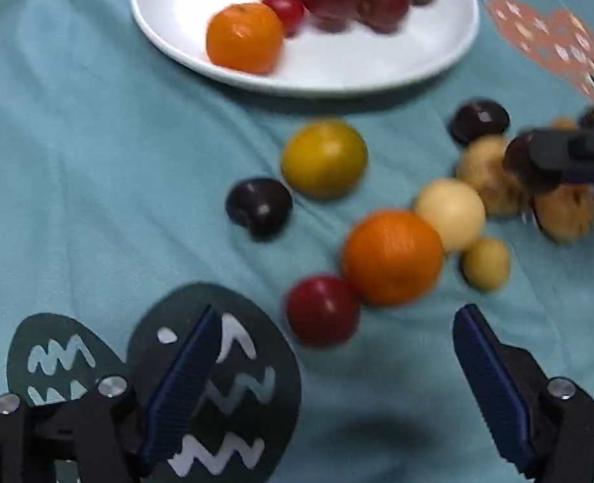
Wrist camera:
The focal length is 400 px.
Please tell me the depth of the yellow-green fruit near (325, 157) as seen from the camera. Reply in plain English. 176 millimetres.
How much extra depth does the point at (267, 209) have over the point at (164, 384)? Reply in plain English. The gap is 96 millimetres.
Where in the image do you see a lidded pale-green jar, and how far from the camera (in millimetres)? The camera can't see the lidded pale-green jar from here.
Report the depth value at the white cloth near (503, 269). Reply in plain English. I don't see a white cloth.
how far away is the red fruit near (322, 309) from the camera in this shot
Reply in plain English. Somewhere near 159 millimetres.
